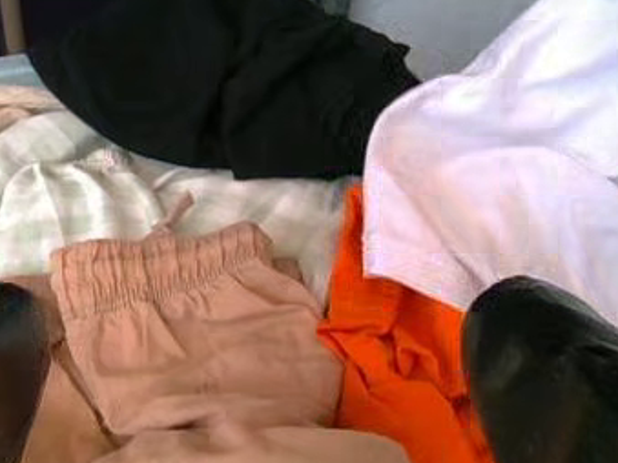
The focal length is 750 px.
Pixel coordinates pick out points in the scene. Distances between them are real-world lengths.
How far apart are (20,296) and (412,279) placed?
0.205 m

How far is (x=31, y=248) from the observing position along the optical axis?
0.359 metres

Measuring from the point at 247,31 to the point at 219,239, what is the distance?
14.1 cm

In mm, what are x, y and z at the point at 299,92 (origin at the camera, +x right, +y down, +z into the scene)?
(-6, -74, 403)

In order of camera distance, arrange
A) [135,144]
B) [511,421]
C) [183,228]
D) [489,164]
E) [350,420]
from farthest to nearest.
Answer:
1. [135,144]
2. [183,228]
3. [489,164]
4. [350,420]
5. [511,421]

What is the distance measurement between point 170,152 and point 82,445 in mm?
181

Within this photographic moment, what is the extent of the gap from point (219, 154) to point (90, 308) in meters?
0.126

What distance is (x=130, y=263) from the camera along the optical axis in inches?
12.88

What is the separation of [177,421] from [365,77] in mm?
221

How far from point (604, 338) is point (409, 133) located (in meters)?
0.233

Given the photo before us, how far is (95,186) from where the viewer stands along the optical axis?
0.375m

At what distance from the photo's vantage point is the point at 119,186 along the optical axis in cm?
38.8

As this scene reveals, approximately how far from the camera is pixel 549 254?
281 mm

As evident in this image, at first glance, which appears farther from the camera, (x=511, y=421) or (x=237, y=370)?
(x=237, y=370)

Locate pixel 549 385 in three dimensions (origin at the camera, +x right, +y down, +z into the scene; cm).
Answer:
(2.6, 1.7, 8.2)

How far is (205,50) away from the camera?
41.4cm

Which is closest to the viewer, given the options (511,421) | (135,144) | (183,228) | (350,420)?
(511,421)

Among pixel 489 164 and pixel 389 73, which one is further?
pixel 389 73

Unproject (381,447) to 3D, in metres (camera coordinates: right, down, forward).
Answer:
(0.023, 0.069, 0.236)

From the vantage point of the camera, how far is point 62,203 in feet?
1.220

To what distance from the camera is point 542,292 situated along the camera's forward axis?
9.9 centimetres

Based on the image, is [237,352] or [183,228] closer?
[237,352]

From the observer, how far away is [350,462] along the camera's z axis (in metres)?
0.228
